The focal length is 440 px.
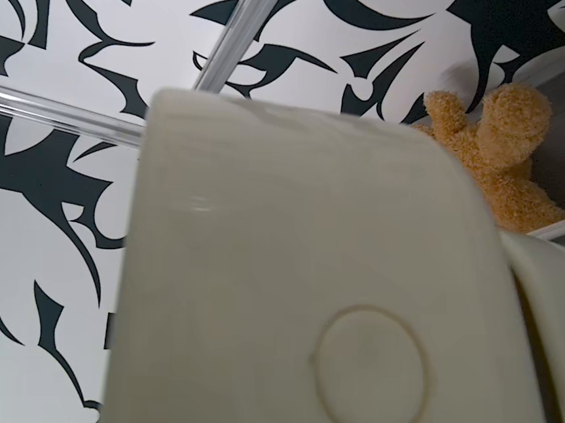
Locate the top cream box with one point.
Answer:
(313,356)

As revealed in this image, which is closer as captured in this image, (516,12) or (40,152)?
(516,12)

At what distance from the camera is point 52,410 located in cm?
65.6

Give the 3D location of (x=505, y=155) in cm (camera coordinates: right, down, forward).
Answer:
(26.4, -6.2, 52.9)

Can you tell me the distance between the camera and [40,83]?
2.329 feet

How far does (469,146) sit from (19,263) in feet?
2.279

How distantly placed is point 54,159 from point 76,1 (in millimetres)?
298

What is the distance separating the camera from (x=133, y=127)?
2.677 feet

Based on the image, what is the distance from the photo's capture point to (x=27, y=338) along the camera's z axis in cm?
66.8

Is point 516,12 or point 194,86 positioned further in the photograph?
point 194,86

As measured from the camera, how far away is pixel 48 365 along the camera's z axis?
0.670 meters

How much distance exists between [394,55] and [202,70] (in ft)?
0.935

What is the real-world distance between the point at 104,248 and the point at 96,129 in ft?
0.671

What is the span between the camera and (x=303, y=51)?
638mm

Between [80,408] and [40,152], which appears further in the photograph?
[40,152]

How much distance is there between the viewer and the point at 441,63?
0.648 meters

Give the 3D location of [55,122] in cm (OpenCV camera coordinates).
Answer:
(-40.4, -14.7, 77.1)

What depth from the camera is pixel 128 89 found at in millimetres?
723
